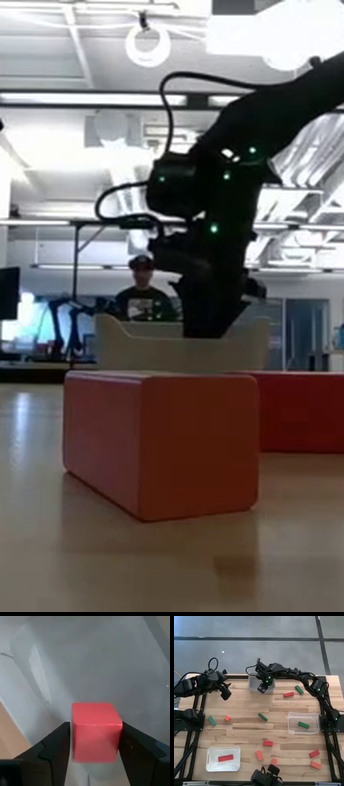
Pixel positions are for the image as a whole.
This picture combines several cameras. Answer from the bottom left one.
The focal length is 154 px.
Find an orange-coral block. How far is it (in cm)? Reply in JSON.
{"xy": [96, 731], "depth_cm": 9.1}
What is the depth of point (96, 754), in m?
0.095
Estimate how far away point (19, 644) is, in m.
0.147
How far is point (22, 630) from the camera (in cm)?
14.2
